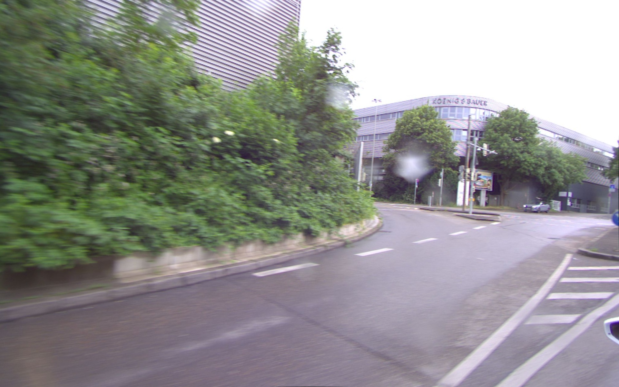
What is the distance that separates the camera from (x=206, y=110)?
25.4 feet

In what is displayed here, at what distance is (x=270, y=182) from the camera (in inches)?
342

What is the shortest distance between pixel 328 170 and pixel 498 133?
138 feet

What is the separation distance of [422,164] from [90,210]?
46923 mm

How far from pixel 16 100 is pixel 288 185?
19.1 feet

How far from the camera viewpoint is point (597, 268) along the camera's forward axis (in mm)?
6434

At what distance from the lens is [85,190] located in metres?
5.56

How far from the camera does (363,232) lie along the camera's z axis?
10890 millimetres

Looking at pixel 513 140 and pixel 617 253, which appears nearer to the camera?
pixel 617 253

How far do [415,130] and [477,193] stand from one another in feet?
44.8

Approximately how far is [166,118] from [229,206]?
2450mm

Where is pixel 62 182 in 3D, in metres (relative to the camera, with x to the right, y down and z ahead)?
(-4.12, -0.21, 5.24)

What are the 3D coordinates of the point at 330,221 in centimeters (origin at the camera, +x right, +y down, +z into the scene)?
(56, 72, 951)

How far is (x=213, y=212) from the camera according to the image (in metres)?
6.31

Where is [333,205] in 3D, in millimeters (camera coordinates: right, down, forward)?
(679, 285, 10140)

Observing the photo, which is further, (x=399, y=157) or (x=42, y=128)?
(x=399, y=157)

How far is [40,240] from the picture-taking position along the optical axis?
3.96m

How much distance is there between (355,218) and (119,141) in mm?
7957

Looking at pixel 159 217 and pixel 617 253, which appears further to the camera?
pixel 617 253

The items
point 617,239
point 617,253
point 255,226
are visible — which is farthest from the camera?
point 617,239

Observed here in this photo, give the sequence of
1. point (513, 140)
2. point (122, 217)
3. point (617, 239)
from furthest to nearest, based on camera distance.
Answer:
point (513, 140)
point (617, 239)
point (122, 217)

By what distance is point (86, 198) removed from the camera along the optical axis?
5.09 meters

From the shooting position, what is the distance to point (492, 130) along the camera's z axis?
153 feet
